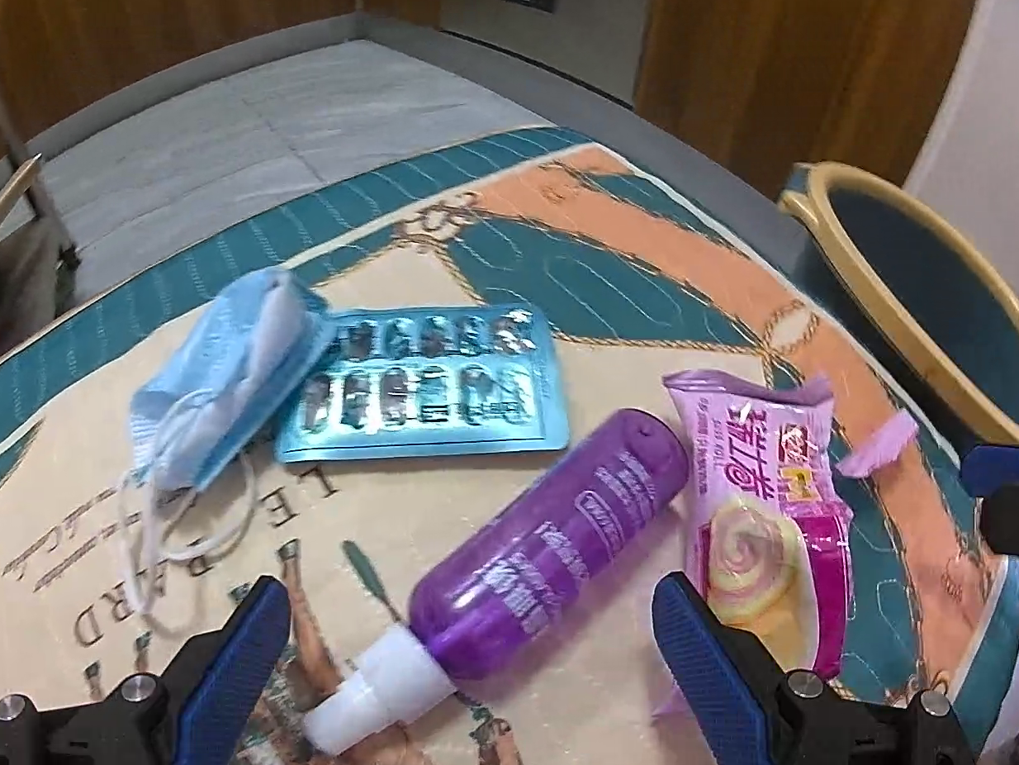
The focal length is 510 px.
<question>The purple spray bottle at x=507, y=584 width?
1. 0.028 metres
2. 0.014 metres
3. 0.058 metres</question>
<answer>1.</answer>
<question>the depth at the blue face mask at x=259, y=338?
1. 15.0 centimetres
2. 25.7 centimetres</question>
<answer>1.</answer>
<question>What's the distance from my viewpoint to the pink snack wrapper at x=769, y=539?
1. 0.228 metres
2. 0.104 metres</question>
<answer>2.</answer>
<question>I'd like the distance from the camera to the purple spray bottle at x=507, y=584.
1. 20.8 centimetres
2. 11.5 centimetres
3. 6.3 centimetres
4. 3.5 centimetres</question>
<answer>2.</answer>
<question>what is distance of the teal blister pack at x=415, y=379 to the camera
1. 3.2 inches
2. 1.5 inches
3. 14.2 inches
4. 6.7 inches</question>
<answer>4.</answer>
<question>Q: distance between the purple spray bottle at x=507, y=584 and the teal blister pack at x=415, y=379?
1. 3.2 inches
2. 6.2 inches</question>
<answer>1.</answer>
